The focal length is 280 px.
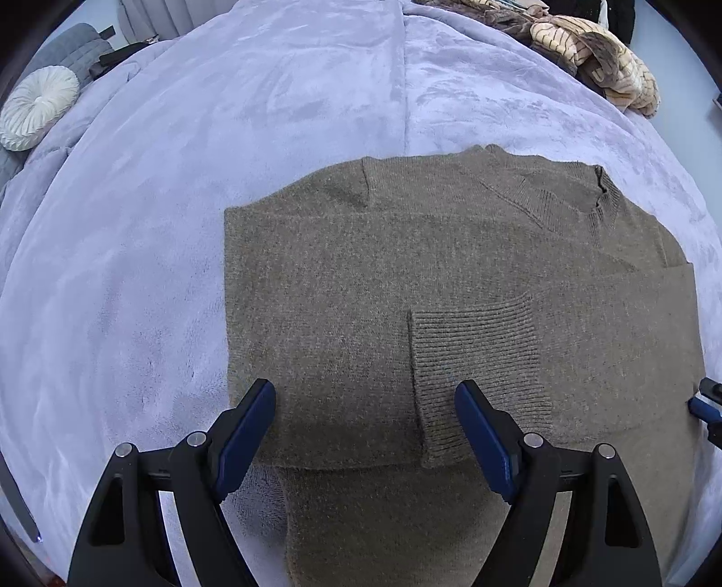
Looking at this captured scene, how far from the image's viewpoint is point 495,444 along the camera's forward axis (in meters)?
0.073

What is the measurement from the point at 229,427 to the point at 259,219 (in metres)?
0.126

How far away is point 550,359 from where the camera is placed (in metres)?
0.139

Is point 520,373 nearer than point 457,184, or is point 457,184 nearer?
point 520,373

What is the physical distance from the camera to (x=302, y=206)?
16.8 cm

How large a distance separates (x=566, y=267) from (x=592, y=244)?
2.01 inches

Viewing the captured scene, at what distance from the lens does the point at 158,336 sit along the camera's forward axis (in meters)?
0.137

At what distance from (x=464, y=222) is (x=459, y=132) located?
110 millimetres

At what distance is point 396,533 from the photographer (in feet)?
0.356

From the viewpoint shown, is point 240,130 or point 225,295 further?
point 240,130

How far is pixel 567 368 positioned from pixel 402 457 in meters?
0.115

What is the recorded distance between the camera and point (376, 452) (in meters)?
0.121

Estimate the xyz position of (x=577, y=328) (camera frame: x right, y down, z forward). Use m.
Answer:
(0.140, 0.014, 0.145)

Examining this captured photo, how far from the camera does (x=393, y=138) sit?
0.632 ft

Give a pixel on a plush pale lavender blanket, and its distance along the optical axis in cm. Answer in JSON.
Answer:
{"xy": [271, 136], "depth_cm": 18.8}

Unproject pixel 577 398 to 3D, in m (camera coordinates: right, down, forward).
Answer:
(0.134, 0.058, 0.131)

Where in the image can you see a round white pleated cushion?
[39,106]

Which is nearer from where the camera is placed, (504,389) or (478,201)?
(504,389)

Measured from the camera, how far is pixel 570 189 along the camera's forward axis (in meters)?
0.169
